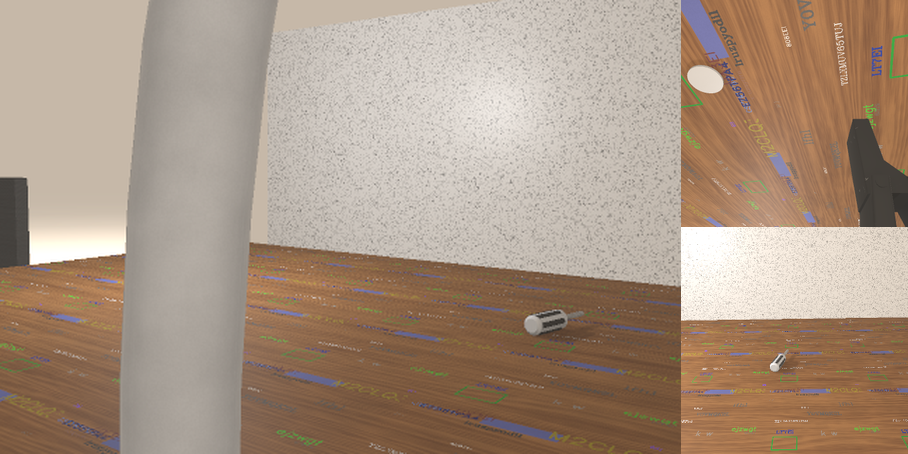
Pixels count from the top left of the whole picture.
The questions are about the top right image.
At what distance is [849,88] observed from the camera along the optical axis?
7.08 inches

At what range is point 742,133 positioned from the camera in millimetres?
229

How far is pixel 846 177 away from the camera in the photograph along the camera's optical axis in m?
0.287

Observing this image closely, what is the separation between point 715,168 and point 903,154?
0.694 feet

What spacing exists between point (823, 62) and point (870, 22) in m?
0.040

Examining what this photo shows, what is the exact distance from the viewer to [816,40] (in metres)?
0.151

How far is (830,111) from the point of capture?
200 millimetres

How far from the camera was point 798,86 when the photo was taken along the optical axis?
181mm

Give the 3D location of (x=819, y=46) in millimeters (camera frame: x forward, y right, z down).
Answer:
(155, 16, -44)

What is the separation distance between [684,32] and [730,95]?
5.7cm

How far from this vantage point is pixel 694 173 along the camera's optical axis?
0.970 ft

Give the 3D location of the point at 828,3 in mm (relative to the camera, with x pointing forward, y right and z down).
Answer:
(133, 19, -62)

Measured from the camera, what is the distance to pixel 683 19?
0.479ft

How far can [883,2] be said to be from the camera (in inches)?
5.16

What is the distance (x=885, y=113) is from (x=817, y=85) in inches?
2.62

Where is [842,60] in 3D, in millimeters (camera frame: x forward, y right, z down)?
(162, 33, -36)
